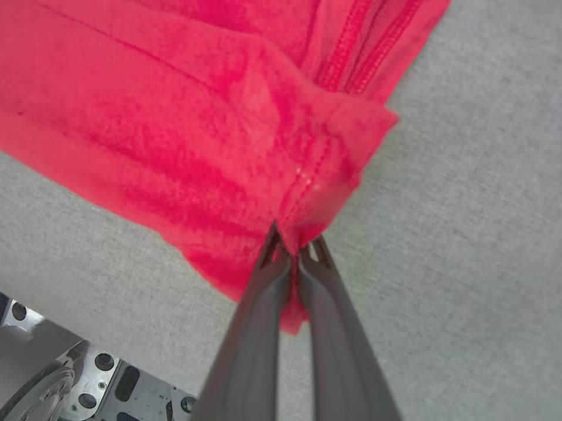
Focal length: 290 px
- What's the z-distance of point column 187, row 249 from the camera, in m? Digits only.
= 0.141
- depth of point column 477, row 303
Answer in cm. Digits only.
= 13.7
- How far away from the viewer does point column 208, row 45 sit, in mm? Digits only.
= 126
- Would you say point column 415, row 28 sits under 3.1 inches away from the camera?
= No.
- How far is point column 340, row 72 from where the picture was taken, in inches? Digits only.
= 4.7
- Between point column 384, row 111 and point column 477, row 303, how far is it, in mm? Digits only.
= 104
